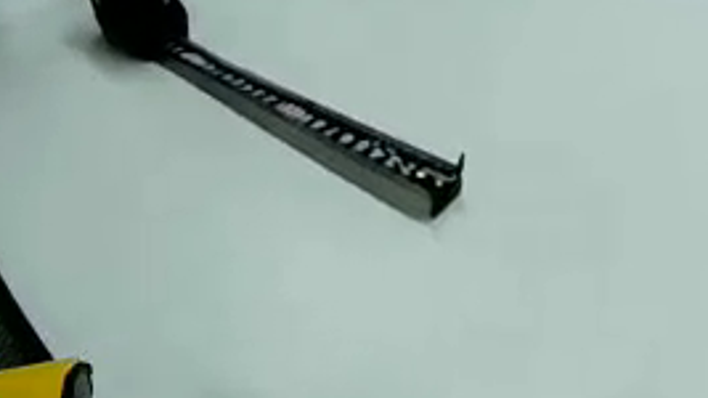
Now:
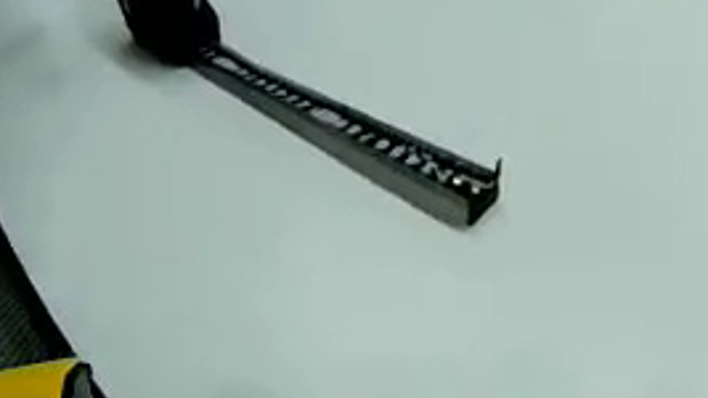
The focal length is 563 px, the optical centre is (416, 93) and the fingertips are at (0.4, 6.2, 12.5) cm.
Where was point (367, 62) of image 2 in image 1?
[335, 60]
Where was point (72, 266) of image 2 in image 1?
[42, 257]
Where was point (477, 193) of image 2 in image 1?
[439, 187]
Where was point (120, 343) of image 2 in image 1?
[94, 332]
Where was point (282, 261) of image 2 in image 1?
[248, 251]
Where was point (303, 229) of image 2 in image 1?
[270, 222]
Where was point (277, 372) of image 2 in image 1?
[244, 360]
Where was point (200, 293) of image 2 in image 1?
[167, 282]
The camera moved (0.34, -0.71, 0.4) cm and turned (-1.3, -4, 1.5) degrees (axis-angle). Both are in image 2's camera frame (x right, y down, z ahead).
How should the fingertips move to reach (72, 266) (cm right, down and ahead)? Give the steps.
Match in image 1: (42, 257)
Lens distortion: too large to triangulate
Estimated depth: about 22.7 cm
Right of the camera: about -16.7 cm
Down from the camera: about 8.4 cm
Offset = (right, down, depth) - fingertips = (-16.7, 8.4, 22.7) - (0.4, 6.2, 12.5) = (-17.1, 2.2, 10.2) cm
Is that point where the fingertips would close? no
